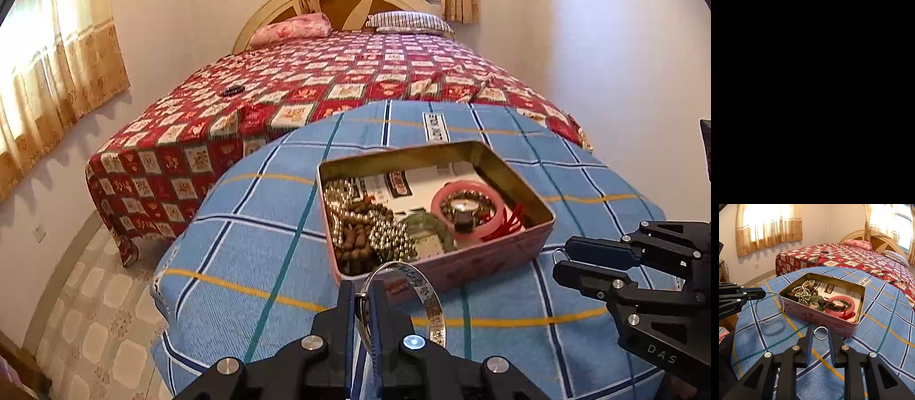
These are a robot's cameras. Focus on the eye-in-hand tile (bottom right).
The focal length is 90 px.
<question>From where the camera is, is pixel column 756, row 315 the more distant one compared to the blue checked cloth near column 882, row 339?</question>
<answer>yes</answer>
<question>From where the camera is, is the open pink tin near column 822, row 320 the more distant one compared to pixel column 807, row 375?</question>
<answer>yes</answer>
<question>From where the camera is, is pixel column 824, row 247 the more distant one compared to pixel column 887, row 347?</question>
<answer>yes</answer>
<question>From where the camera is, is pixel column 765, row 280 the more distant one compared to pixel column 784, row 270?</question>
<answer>yes</answer>
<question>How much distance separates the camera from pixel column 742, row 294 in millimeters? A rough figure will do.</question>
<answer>112</answer>
